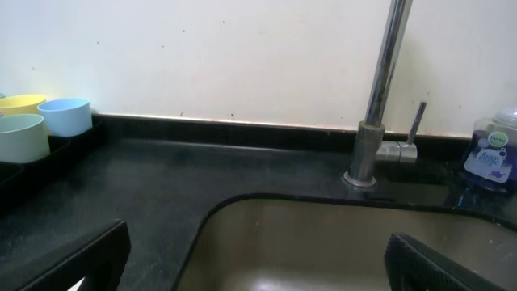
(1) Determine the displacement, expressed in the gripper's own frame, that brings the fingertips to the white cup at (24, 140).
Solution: 330 mm left, 88 mm down, 252 mm forward.
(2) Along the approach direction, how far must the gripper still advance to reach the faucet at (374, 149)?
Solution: Approx. 260 mm.
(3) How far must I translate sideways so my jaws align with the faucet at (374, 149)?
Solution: 160 mm right.
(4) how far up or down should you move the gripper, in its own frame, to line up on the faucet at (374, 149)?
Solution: 103 mm down.
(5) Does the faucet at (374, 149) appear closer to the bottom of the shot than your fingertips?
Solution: No.
